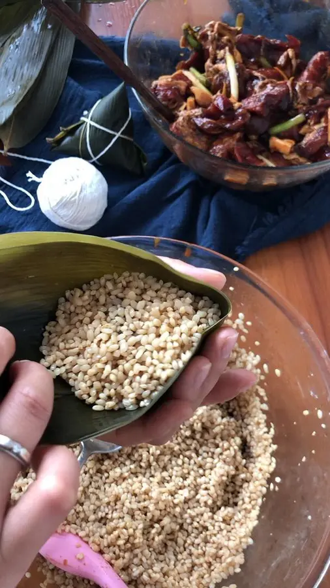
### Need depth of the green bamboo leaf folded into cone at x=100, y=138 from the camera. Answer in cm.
approx. 64.0 cm

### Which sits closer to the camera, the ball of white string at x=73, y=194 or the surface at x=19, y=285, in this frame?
the surface at x=19, y=285

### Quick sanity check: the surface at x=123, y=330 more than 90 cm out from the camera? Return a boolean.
false

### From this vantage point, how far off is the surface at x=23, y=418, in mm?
approx. 386 mm

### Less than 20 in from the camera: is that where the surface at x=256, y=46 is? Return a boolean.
false

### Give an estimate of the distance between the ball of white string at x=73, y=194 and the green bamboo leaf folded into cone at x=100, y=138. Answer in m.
approx. 0.068 m

